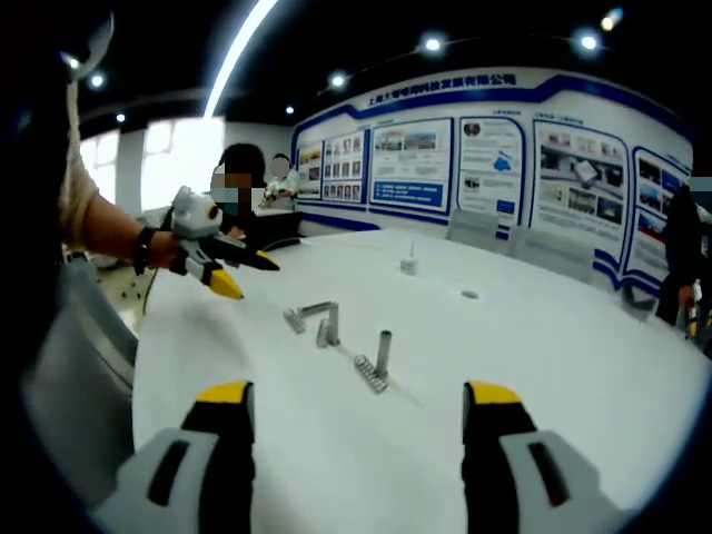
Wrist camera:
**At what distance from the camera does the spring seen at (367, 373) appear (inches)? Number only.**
9.6

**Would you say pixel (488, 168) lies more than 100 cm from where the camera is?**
Yes

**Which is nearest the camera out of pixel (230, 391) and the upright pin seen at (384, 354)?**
pixel (230, 391)

